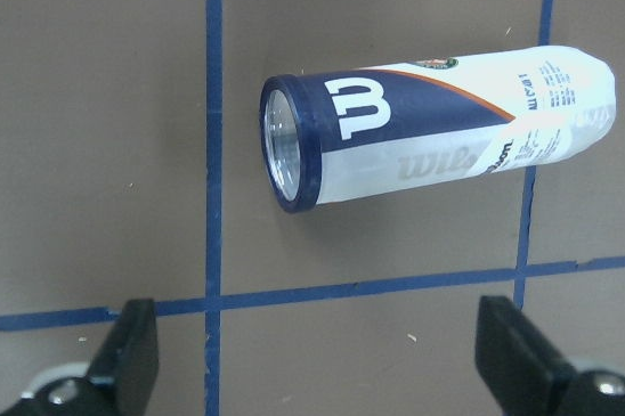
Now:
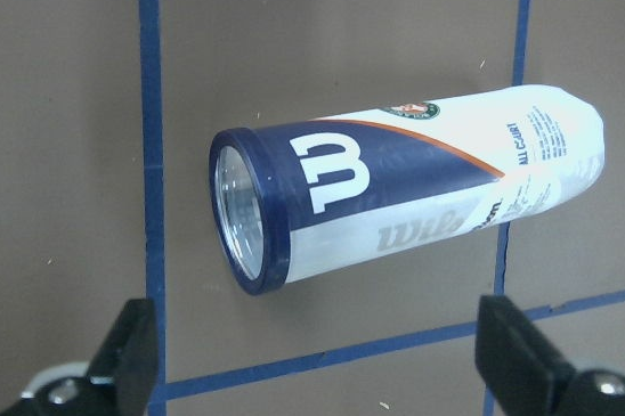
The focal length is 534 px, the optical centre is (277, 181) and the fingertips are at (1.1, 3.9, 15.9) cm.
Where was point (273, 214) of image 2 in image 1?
[308, 141]
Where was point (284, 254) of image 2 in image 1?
[317, 176]
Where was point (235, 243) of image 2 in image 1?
[279, 174]
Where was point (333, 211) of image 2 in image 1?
[359, 139]
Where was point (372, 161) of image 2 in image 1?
[393, 100]
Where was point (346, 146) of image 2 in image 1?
[371, 87]
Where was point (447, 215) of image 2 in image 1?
[461, 151]
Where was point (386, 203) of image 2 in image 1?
[404, 135]
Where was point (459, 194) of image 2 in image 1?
[471, 132]
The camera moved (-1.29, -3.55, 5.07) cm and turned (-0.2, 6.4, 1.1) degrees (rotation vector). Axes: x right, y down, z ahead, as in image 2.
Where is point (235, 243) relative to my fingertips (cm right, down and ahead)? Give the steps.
Match in image 1: (279, 174)
Lens distortion: small
Without the rotation = (279, 174) rotated by (0.2, -6.4, -1.1) degrees = (219, 173)
Disparity in y = 173 - 243 = -70 px
Pixels from centre = 173 - 181 = -8 px
Depth = (focal length * move down - pixels from centre * move ahead) / disparity = (534 * (-3.55) - (-8) * 5.07) / (-70) = (-1895.7 - (-40.56)) / (-70) = -1855.14 / (-70) = 26.5 cm
Right of the camera = (x - centre x) * depth / focal length = (235 - 277) * 26.5 / 534 = -2.1 cm
Down from the camera = (y - centre y) * depth / focal length = (243 - 181) * 26.5 / 534 = 3.1 cm
From the fingertips = (right, down, depth) - fingertips = (-2.1, 3.1, 26.5) - (1.1, 3.9, 15.9) = (-3.2, -0.8, 10.6) cm
Is that point where the fingertips would close? no
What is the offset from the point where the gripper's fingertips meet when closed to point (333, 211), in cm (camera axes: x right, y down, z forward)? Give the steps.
Match in image 1: (359, 139)
Lens distortion: small
Without the rotation = (359, 139) rotated by (0.2, -6.4, -1.1) degrees = (298, 137)
Disparity in y = 137 - 211 = -74 px
Pixels from centre = 137 - 181 = -44 px
Depth = (focal length * move down - pixels from centre * move ahead) / disparity = (534 * (-3.55) - (-44) * 5.07) / (-74) = (-1895.7 - (-223.08)) / (-74) = -1672.62 / (-74) = 22.6 cm
Right of the camera = (x - centre x) * depth / focal length = (333 - 277) * 22.6 / 534 = 2.4 cm
Down from the camera = (y - centre y) * depth / focal length = (211 - 181) * 22.6 / 534 = 1.3 cm
From the fingertips = (right, down, depth) - fingertips = (2.4, 1.3, 22.6) - (1.1, 3.9, 15.9) = (1.3, -2.6, 6.7) cm
Is that point where the fingertips would close? no
